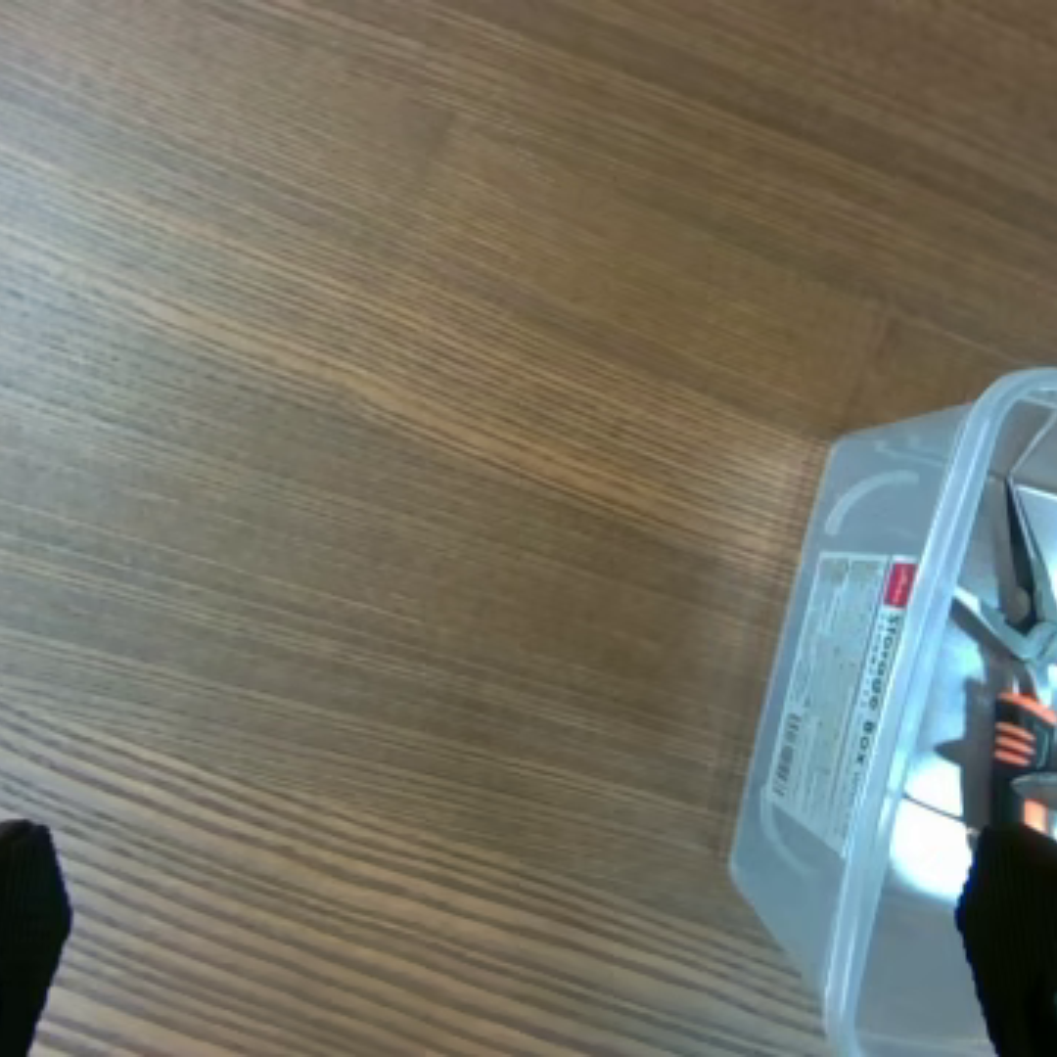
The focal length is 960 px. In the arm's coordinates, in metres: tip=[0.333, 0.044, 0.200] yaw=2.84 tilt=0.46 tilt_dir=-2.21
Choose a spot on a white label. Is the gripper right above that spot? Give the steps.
White label: pixel (844, 647)
Spot straight below the gripper: (411, 619)
Error right in the picture ≈ 0.120 m
Error up in the picture ≈ -0.003 m
Picture right, in the arm's axes = (cos(yaw), sin(yaw)) = (cos(2.84), sin(2.84)) = (-0.955, 0.297)
Picture up, in the arm's axes = (-sin(yaw), cos(yaw)) = (-0.297, -0.955)
Move = error right × picture right + error up × picture up = 0.120 × (-0.955, 0.297) + (-0.003) × (-0.297, -0.955) = (-0.114, 0.039) m
Goal = tip + move = (0.333, 0.044) + (-0.114, 0.039) = (0.219, 0.083) m
Length of the move = √((-0.114)² + 0.039²) = 0.120 m
Lined up (within 0.02 m)? 0.120 ≥ 0.02, so no
